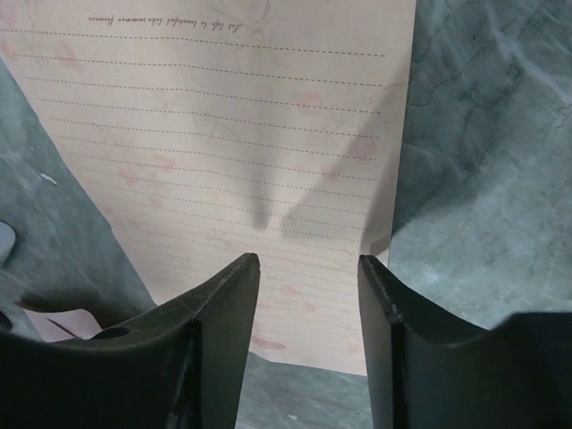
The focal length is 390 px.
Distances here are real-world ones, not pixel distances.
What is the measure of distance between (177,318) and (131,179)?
103mm

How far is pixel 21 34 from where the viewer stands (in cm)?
13.8

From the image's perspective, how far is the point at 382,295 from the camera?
9.7cm

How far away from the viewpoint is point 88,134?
0.162 m

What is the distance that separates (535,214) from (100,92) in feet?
0.506

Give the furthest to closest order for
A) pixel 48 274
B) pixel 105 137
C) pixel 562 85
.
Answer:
pixel 48 274, pixel 105 137, pixel 562 85

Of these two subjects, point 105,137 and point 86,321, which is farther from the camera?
point 86,321

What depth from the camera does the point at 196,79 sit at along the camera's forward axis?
0.415ft

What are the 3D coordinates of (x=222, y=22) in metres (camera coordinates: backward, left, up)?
(-0.110, 0.017, 0.054)

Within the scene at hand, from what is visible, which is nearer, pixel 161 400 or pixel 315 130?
pixel 161 400

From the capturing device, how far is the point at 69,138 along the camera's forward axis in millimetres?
167

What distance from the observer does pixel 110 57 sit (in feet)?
0.432

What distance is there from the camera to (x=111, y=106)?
0.147 m

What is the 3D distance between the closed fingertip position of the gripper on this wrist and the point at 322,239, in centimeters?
1.4

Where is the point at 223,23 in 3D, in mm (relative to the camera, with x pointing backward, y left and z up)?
(-110, 17, 53)

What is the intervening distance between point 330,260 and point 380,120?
0.072 m

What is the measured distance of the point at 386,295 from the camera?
96 mm

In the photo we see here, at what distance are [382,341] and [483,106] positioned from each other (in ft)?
0.221

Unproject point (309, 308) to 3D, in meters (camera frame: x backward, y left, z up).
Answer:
(-0.199, -0.013, -0.048)

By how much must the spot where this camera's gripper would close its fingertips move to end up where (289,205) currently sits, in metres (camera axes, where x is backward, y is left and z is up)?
(-0.002, 0.007, 0.022)

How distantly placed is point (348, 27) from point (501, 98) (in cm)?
4.4

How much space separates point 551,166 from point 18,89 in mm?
190

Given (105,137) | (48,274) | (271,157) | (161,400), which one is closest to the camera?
(161,400)

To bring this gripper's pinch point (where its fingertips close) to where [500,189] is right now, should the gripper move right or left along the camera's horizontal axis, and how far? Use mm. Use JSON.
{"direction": "right", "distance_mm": 58}

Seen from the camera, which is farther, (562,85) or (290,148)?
(290,148)

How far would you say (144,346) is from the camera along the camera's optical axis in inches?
2.49

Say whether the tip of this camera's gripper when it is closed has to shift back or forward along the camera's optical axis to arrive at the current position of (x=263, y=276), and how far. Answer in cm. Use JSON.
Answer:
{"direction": "forward", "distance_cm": 4.3}
